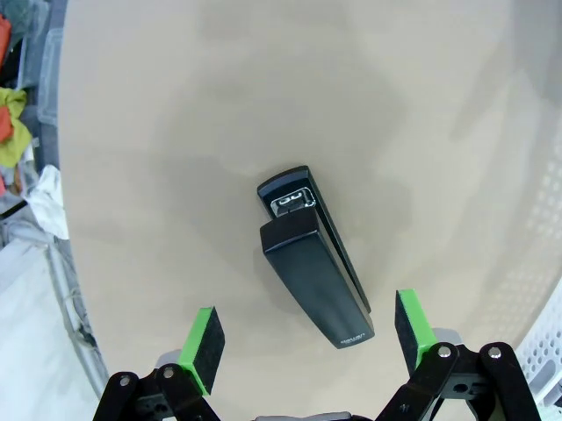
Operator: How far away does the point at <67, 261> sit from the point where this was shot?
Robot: Approx. 1323 millimetres.
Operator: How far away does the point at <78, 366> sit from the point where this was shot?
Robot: Approx. 1483 millimetres.
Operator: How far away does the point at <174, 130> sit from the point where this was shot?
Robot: Approx. 174 millimetres.
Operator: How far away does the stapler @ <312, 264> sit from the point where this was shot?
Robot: Approx. 143 millimetres.
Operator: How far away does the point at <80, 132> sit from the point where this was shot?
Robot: Approx. 173 millimetres.
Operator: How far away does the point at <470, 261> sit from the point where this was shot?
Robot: Approx. 210 millimetres.
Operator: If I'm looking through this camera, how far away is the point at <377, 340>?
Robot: Approx. 244 millimetres.
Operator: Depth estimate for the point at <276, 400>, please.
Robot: Approx. 284 millimetres.
